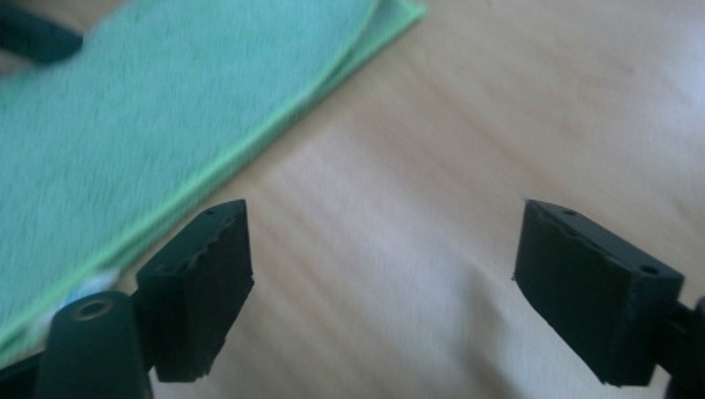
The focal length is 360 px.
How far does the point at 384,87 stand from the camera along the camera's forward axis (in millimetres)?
167

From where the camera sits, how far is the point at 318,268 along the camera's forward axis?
13.1 cm

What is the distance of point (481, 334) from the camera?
118mm

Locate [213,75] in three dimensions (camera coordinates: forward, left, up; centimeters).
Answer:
(16.9, 6.5, 5.8)

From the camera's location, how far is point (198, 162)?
0.148 metres

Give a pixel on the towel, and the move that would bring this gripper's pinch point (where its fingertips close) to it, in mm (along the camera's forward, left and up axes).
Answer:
(157,125), offset (46, 94, 39)

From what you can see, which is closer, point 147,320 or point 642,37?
point 147,320

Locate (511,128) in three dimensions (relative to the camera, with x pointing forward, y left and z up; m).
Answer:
(0.152, -0.067, 0.030)

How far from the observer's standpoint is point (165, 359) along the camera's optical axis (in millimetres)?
66

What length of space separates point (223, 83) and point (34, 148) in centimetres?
8.7

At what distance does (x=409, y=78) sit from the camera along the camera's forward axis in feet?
0.553

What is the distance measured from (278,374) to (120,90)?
0.482ft

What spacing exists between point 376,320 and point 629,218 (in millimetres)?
100

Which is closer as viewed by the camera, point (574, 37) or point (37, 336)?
point (37, 336)

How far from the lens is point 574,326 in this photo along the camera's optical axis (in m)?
0.074

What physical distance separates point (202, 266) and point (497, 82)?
0.489ft

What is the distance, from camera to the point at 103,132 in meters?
0.159

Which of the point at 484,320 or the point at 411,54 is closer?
the point at 484,320
